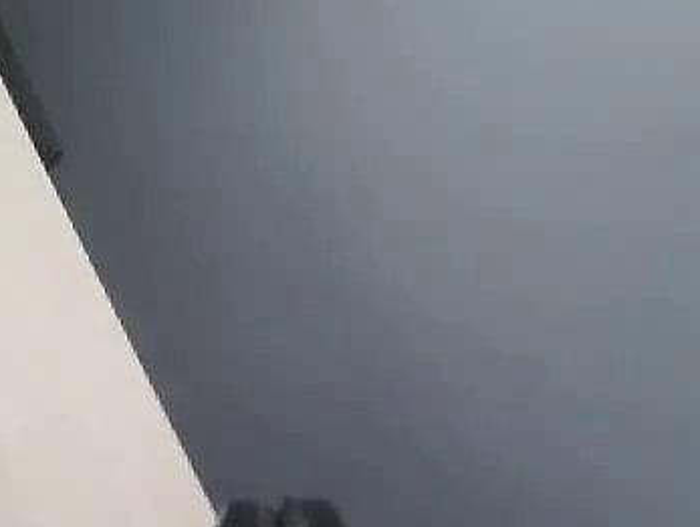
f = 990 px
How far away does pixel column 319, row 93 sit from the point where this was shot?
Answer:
92.9cm
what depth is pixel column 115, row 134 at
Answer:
104.5cm
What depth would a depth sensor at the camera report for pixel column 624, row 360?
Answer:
80.3cm
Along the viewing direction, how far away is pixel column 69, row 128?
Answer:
107.5cm
